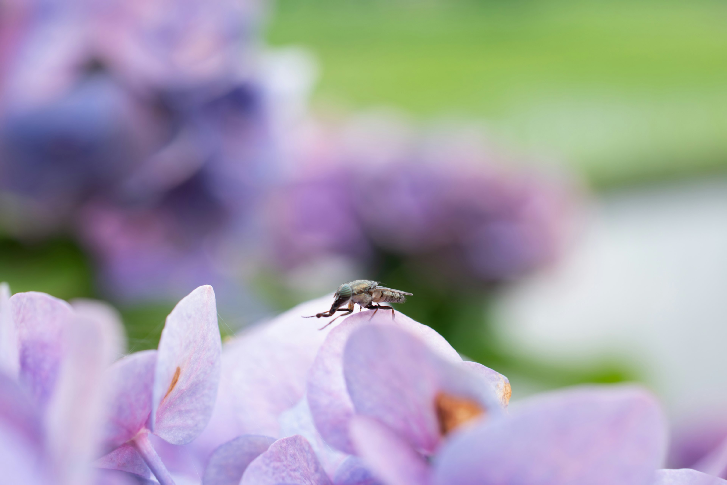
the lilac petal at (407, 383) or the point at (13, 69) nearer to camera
lilac petal at (407, 383)
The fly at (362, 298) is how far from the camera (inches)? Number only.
4.7
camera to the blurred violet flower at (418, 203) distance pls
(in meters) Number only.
0.400
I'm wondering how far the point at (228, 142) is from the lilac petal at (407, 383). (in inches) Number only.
9.6
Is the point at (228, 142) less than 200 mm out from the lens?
nope
